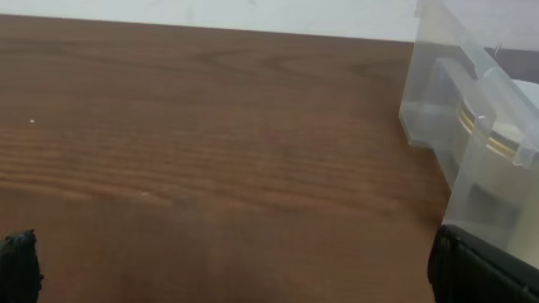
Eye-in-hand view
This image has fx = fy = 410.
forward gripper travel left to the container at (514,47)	326 mm
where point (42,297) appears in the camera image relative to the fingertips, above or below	below
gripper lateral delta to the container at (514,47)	right 293 mm
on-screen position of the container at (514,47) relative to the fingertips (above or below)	above
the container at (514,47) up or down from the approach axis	down
